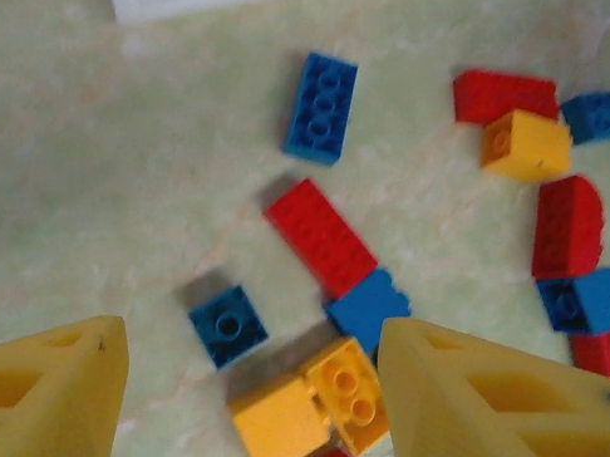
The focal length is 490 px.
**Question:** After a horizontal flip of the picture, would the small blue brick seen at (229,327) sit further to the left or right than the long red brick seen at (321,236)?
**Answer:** Right

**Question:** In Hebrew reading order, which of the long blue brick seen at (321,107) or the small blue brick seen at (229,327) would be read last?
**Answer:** The small blue brick

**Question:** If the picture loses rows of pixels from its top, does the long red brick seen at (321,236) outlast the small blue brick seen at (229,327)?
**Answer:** No

